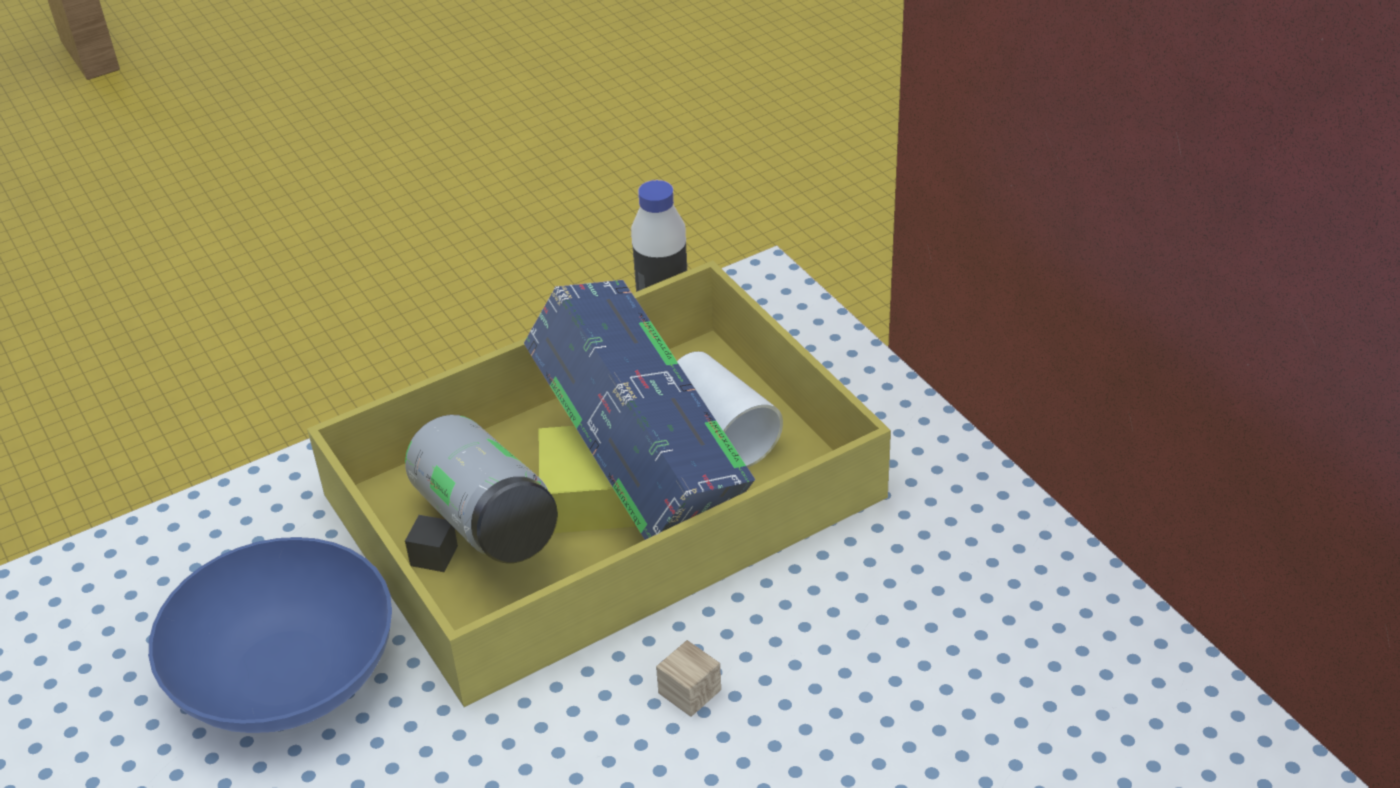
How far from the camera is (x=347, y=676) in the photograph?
1289 millimetres

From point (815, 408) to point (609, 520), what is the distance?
19.9 centimetres

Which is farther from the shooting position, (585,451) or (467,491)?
(585,451)

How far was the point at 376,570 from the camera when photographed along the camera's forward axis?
1.31m

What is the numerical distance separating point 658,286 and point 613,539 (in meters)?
0.24

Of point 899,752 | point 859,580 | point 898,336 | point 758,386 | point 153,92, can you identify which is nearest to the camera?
point 899,752

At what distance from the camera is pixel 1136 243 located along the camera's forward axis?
1.43 m

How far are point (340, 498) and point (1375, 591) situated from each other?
2.628 ft

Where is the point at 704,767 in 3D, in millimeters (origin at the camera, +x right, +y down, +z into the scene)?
(3, 261, 1227)

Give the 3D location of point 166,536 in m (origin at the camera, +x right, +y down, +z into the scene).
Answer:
(-0.429, 0.115, 1.413)

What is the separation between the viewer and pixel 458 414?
1.46 meters

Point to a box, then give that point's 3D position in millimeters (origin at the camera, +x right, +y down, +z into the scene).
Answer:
[634, 406], at (-49, 9, 1321)

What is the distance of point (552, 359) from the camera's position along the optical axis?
4.551 ft

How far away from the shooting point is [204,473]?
7.906ft

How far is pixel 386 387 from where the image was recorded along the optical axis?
2.53 metres

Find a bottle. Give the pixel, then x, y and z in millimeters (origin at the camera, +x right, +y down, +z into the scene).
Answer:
(657,236), at (-37, -136, 1517)

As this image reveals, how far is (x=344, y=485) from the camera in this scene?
1.34 m

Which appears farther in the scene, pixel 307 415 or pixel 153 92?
pixel 153 92

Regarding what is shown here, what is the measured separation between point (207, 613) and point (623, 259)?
1.48m
